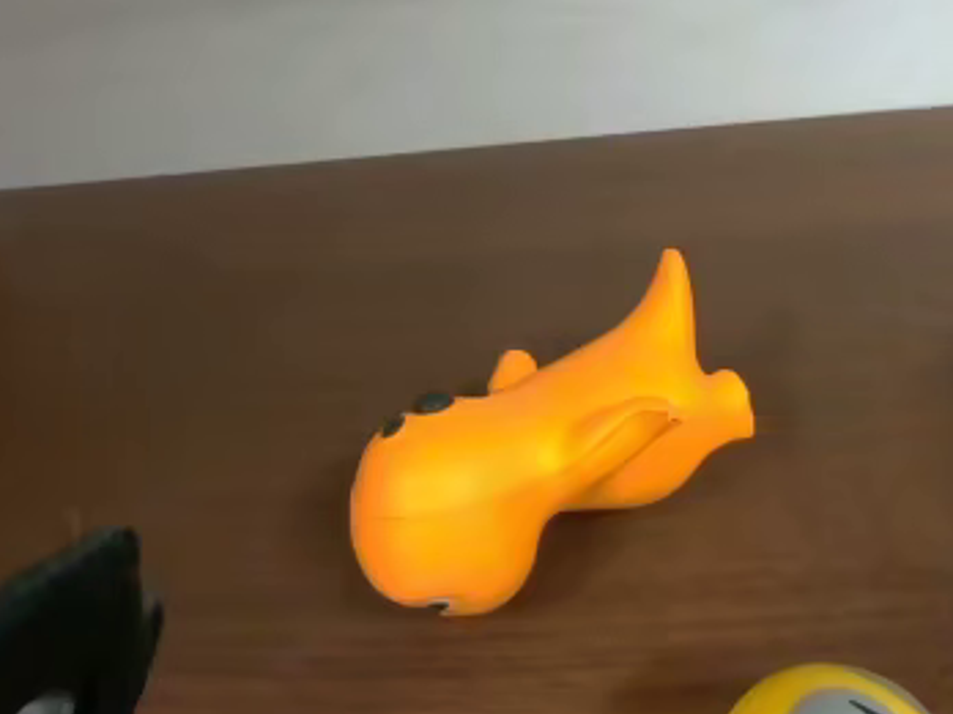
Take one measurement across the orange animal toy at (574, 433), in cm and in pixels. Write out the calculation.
Real span ≈ 12.9 cm
Endpoints: (360, 568), (696, 357)
Span in pixels = sqrt((696 - 360)^2 + (568 - 357)^2) = 397 px
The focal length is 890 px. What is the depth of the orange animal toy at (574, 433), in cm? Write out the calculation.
Depth = focal length * real span / span in pixels = 890 * 12.9 / 397 = 28.9 cm
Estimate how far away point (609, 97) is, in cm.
61.8
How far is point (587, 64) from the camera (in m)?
0.607
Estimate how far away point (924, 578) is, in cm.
28.5
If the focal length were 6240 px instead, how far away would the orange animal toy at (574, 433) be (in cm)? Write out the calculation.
Depth = focal length * real span / span in pixels = 6240 * 12.9 / 397 = 202.8 cm
